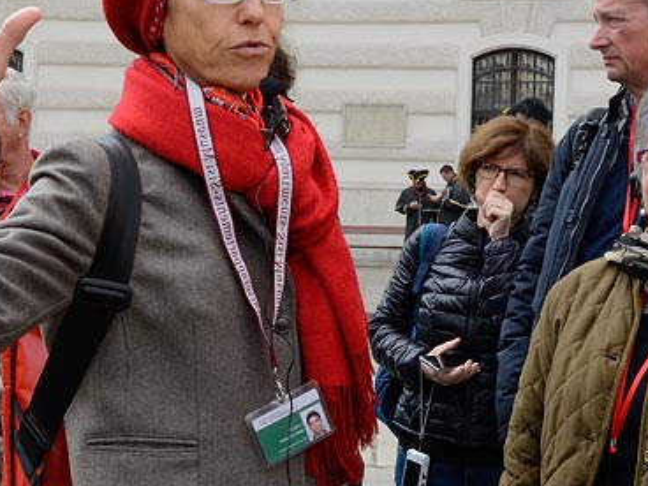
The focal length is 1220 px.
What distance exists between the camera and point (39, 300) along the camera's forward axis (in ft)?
5.93

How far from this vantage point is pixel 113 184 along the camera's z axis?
1980 millimetres

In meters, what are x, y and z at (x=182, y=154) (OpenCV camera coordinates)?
(-0.24, -0.15, 2.05)

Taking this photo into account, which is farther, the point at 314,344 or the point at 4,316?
the point at 314,344

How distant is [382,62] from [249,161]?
63.4 ft

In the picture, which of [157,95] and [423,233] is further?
[423,233]

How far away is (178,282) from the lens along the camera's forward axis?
6.56 ft

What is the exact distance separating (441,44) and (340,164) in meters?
2.67

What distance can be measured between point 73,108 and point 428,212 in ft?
23.1

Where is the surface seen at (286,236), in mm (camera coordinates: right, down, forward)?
(-68, -11, 2167)

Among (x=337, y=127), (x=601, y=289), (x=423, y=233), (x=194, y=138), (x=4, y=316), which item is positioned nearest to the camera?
(x=4, y=316)

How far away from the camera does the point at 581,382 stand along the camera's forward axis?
2.76 m

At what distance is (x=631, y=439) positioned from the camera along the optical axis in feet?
8.95

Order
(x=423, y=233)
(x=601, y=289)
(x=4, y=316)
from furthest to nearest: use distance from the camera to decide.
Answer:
(x=423, y=233)
(x=601, y=289)
(x=4, y=316)

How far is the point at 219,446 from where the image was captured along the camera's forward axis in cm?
200

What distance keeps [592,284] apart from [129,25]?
1.31 m

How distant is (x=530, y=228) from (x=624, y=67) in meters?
0.58

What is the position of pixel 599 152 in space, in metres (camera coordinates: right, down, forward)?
(0.82, -0.27, 3.70)

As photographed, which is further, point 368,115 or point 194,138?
point 368,115

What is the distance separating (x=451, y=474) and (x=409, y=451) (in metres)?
0.15

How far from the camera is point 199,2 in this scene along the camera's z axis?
83.7 inches

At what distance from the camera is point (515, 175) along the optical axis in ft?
13.6

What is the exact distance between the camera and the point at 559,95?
20.5 metres
